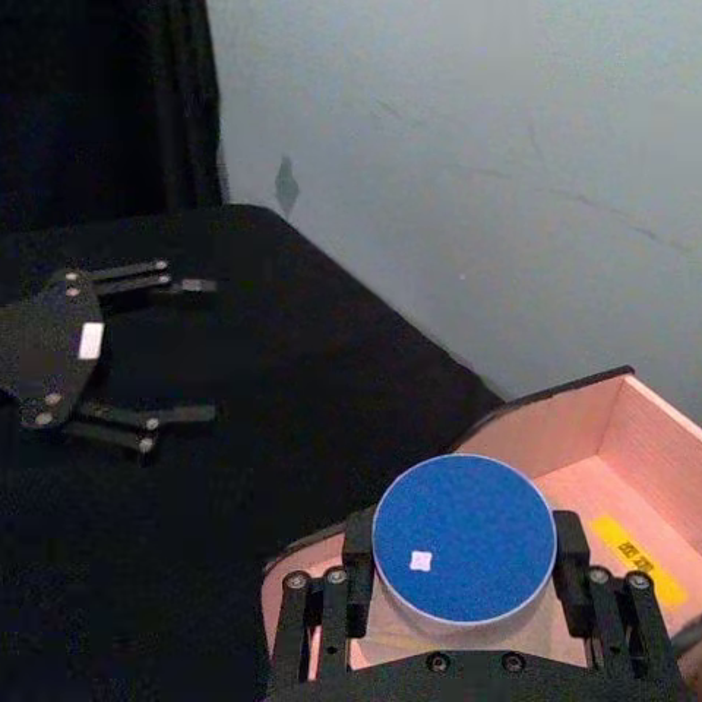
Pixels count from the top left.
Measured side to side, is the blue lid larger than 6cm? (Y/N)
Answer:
N
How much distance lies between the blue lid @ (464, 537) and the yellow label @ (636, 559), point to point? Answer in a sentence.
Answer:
The estimated distance from the yellow label @ (636, 559) to the blue lid @ (464, 537) is 14.9cm.
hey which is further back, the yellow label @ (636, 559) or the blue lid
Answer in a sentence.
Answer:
For the yellow label @ (636, 559) versus the blue lid, the deeper object is the yellow label.
